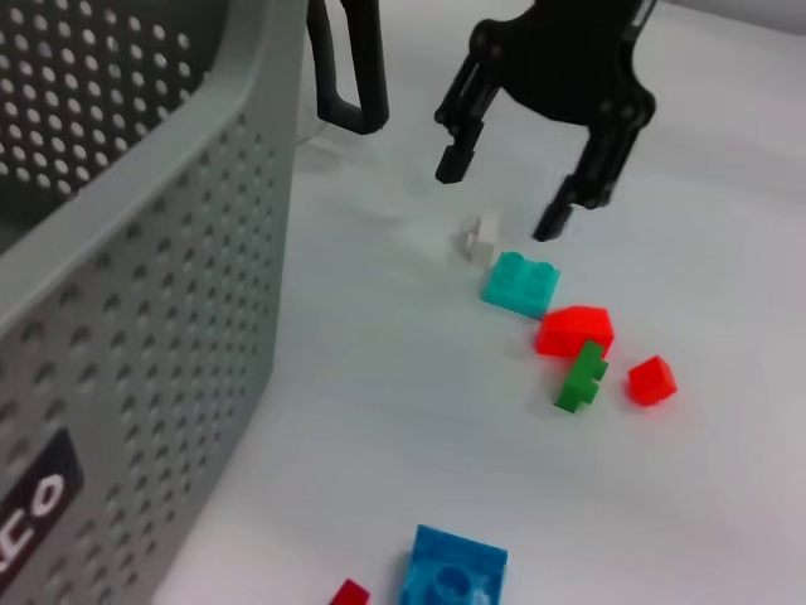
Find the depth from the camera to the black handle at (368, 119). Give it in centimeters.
About 41.4 cm from the camera.
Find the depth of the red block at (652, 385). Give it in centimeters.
About 32.3 cm from the camera.
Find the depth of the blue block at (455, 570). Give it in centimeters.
About 25.2 cm from the camera.
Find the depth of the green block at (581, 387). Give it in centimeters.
About 31.4 cm from the camera.
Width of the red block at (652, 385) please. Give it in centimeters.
About 1.9 cm, judging by the image.
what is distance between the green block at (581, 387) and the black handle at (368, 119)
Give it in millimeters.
190 mm
